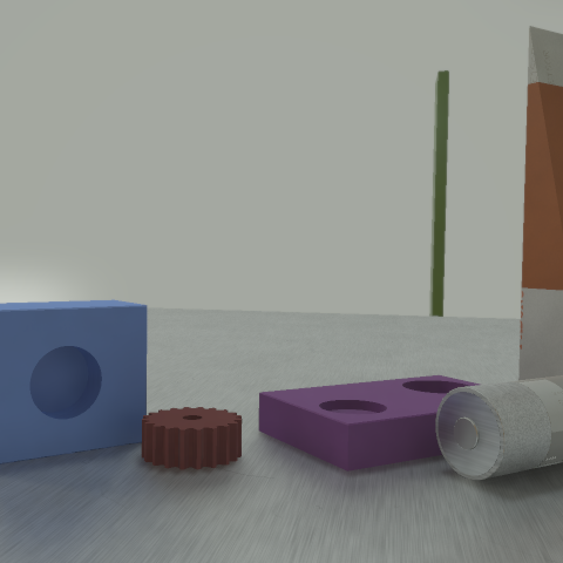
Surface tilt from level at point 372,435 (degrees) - 90°
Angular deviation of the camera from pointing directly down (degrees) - 88°
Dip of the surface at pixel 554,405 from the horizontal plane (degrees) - 53°
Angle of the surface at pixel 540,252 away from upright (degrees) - 0°
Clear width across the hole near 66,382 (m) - 0.03 m
